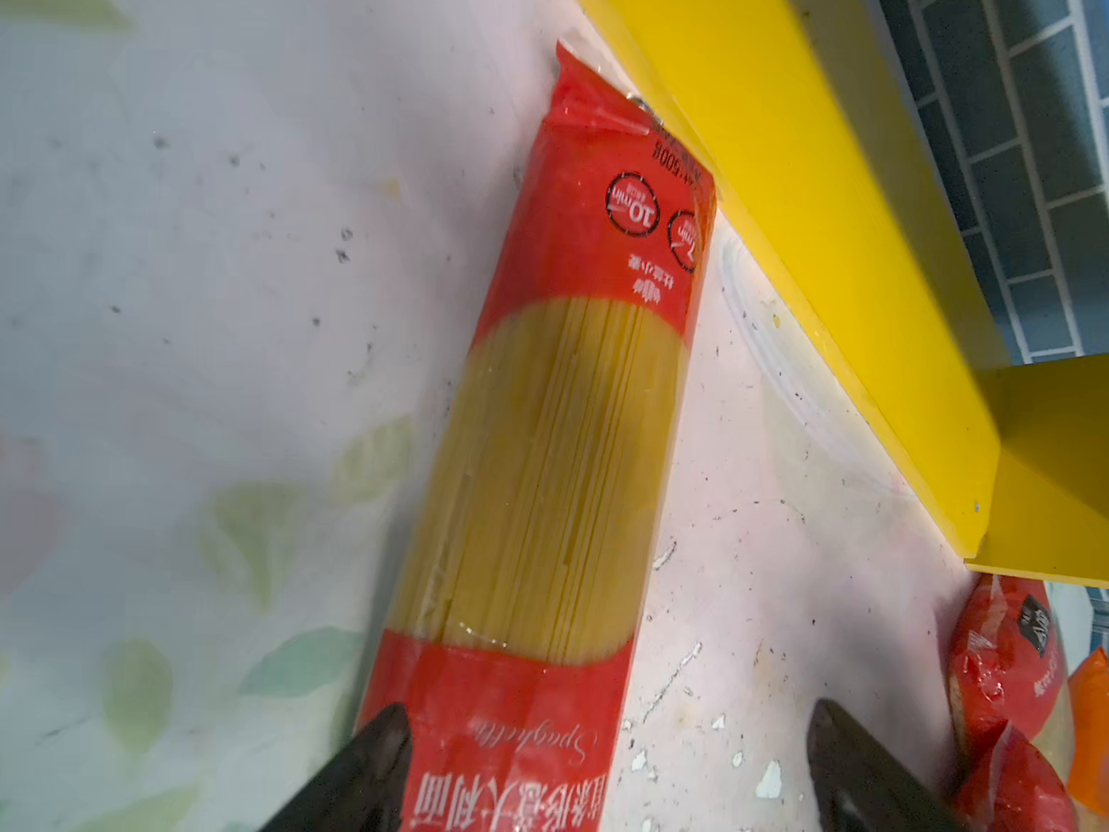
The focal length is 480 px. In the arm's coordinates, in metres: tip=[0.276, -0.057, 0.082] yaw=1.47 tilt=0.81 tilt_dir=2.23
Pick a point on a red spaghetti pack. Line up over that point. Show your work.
Red spaghetti pack: pixel (555, 436)
Going straight down, the gripper lands at: (506, 658)
Error right in the picture ≈ 0.015 m
Error up in the picture ≈ 0.056 m
Picture right, in the arm's axes = (cos(yaw), sin(yaw)) = (cos(1.47), sin(1.47)) = (0.101, 0.995)
Picture up, in the arm's axes = (-sin(yaw), cos(yaw)) = (-0.995, 0.101)
Move = error right · picture right + error up · picture up = 0.015 · (0.101, 0.995) + 0.056 · (-0.995, 0.101) = (-0.054, 0.021) m
Goal = tip + move = (0.276, -0.057) + (-0.054, 0.021) = (0.222, -0.036) m
Distance to move = √((-0.054)² + 0.021²) = 0.058 m
Lined up before the move (within 0.02 m)? 0.058 ≥ 0.02, so no
